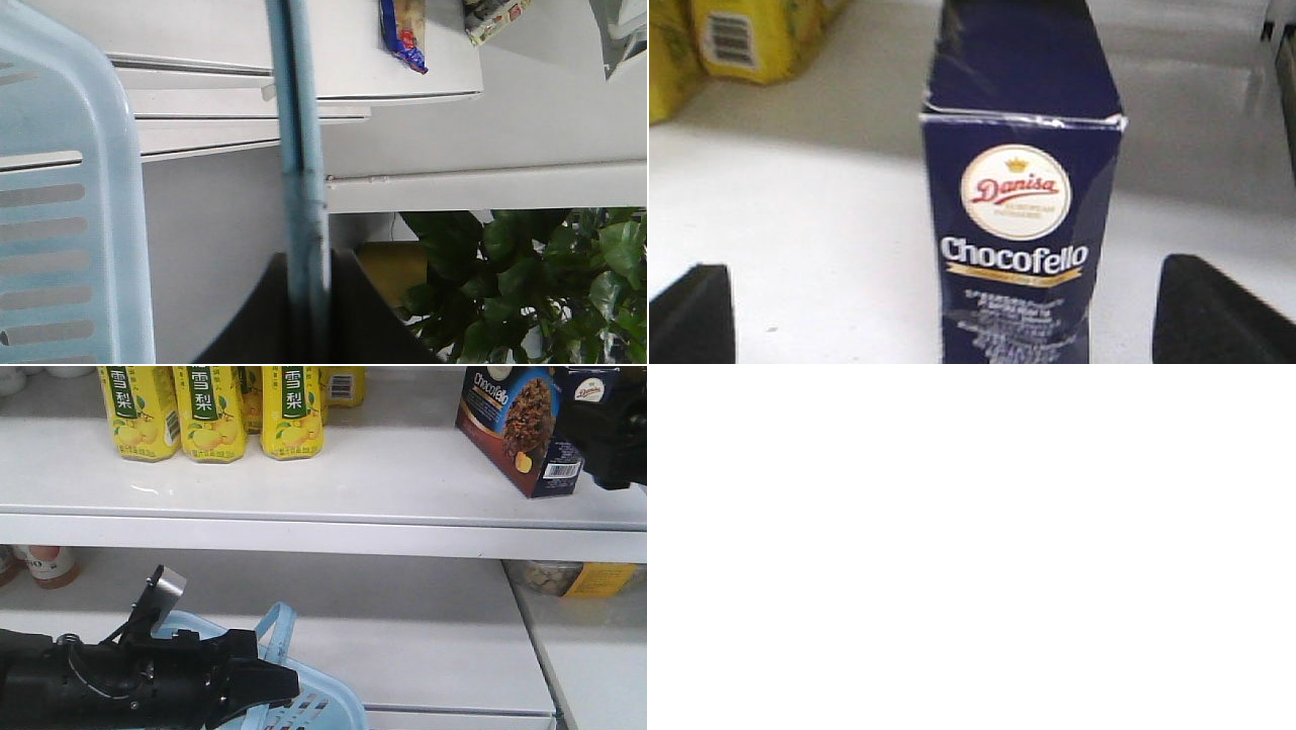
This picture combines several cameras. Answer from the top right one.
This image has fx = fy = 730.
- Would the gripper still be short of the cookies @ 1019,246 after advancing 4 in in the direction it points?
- no
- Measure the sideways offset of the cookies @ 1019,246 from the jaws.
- 17 mm to the right
